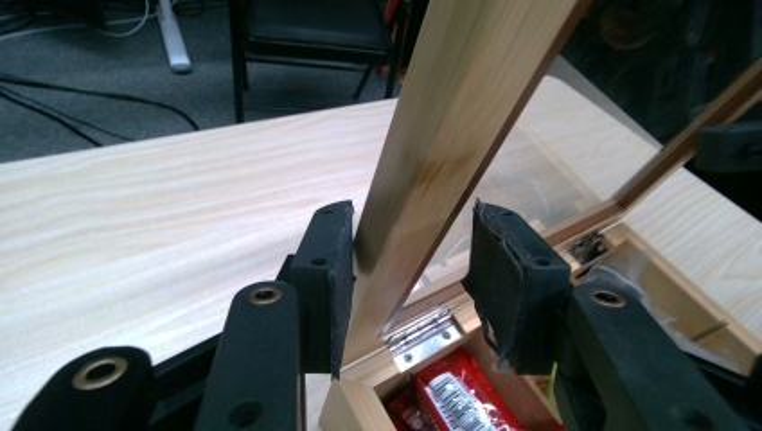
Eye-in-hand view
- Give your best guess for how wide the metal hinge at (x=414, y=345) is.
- Somewhere near 0.6 inches.
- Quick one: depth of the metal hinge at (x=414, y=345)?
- Roughly 7.1 inches from the viewpoint.
